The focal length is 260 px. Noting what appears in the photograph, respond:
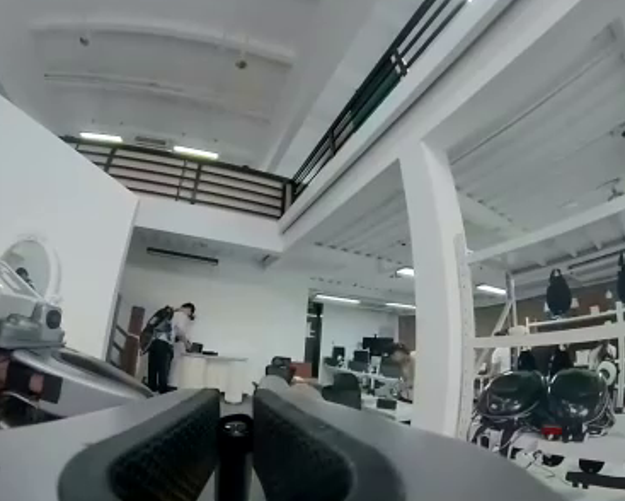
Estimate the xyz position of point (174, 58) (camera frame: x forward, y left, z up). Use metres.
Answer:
(4.125, 2.517, 4.024)

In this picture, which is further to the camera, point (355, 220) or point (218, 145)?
point (218, 145)

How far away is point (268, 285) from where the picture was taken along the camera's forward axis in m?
4.811

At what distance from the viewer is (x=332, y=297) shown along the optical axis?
221.95 inches

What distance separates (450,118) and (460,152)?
2.520 feet

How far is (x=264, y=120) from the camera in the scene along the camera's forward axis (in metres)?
5.952

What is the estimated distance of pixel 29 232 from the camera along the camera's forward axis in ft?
3.672

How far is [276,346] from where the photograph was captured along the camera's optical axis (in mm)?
4568

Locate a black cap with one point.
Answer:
(234, 472)

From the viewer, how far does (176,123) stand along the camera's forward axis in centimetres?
569.1

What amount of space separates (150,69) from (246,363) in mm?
6341

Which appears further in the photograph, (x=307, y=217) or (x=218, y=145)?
(x=218, y=145)

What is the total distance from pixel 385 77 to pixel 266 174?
2.389 metres

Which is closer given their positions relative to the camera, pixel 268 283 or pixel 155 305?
pixel 155 305

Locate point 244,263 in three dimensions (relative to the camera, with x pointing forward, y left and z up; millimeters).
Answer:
(4704, 1255, -234)

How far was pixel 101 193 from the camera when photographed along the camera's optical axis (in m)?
1.500

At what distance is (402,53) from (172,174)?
10.795 ft

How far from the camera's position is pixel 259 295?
4.675 m
